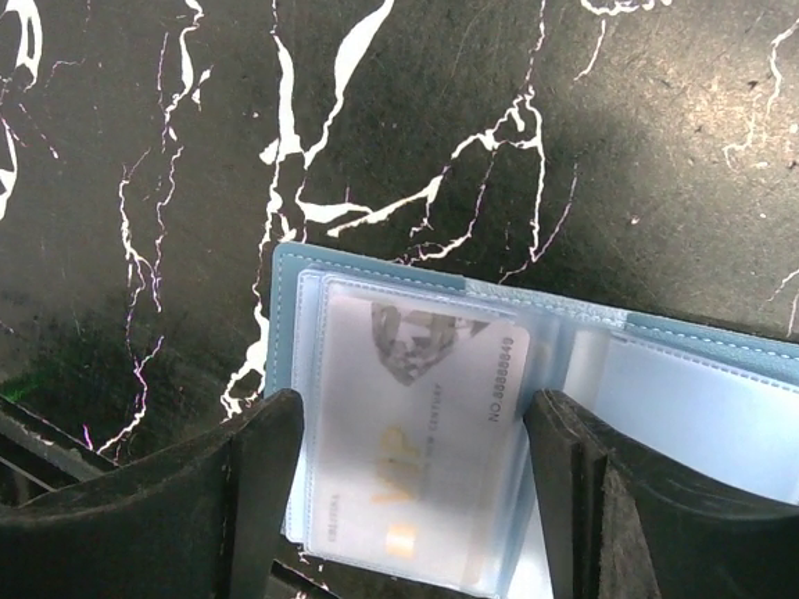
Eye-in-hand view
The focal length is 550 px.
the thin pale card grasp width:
6.0 centimeters
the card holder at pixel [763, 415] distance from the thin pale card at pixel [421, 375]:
8.8 centimeters
